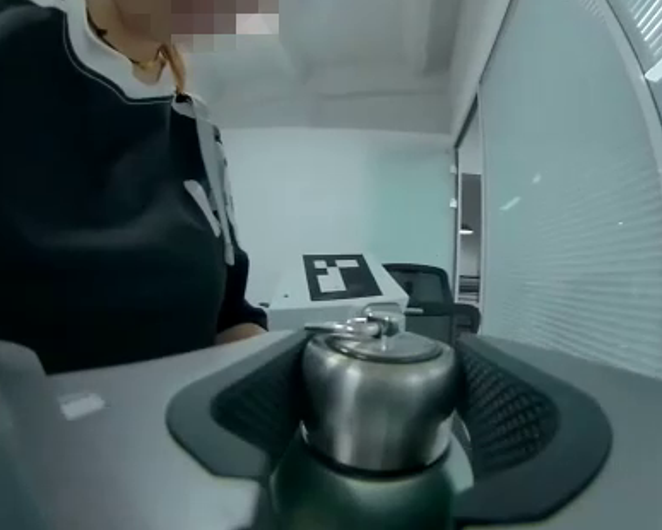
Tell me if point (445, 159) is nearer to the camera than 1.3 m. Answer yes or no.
no
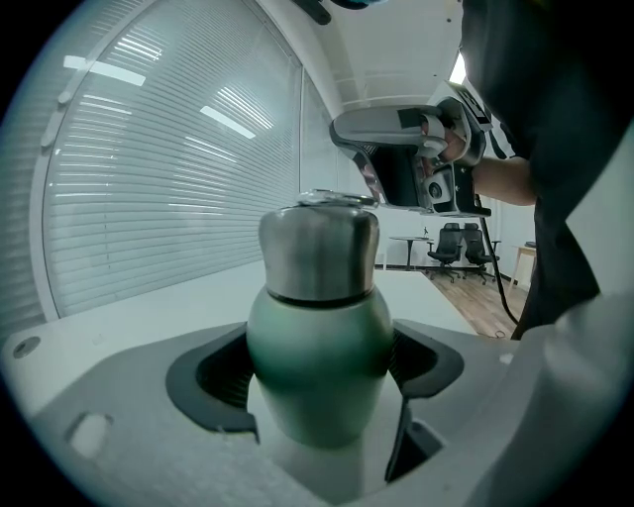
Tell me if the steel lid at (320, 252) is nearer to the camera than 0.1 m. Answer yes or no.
yes
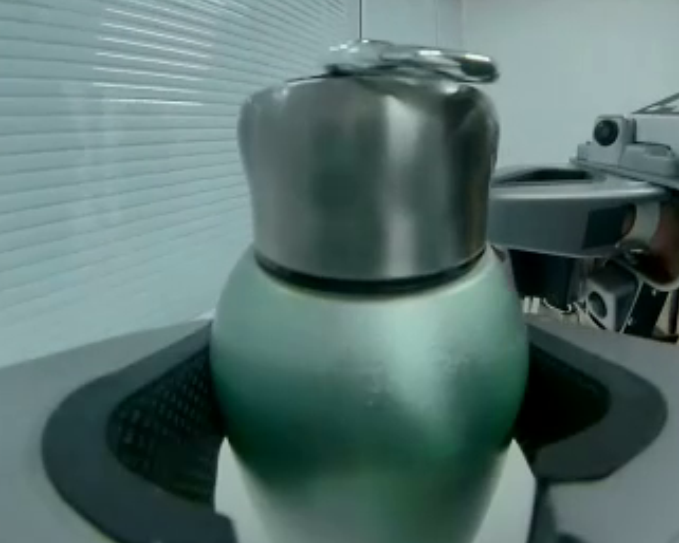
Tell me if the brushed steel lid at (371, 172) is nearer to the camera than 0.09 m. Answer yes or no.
yes
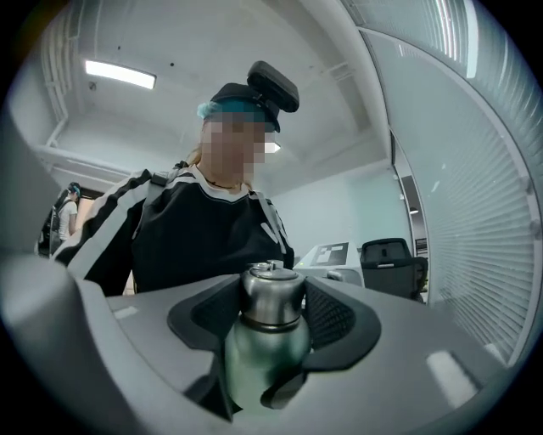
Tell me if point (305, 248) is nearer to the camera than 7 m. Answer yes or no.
yes
